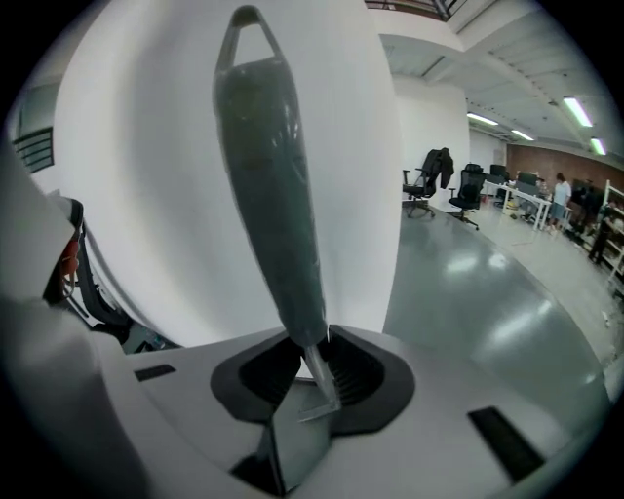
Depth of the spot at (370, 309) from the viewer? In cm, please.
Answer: 24.0 cm
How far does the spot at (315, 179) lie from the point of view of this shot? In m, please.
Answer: 0.146 m
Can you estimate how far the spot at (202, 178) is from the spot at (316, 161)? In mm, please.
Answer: 154 mm
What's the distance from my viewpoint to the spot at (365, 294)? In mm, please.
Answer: 223 mm
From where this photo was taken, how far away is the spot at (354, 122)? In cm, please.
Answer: 11.5 cm
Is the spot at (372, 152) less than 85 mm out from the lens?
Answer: no
